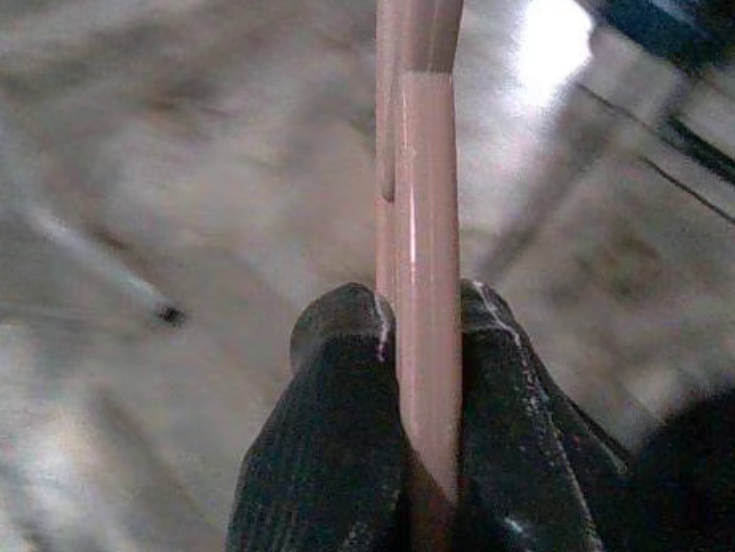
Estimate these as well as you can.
closest to lens, point column 378, row 394 or point column 225, row 343: point column 378, row 394
point column 53, row 332 camera depth (inches): 32.4
point column 187, row 305 camera depth (inches): 34.7
lens-to-point column 96, row 166 distance (inches): 38.6
point column 203, row 279 distance from viewpoint (inches): 35.8
camera depth of point column 193, row 332 (inches): 33.9
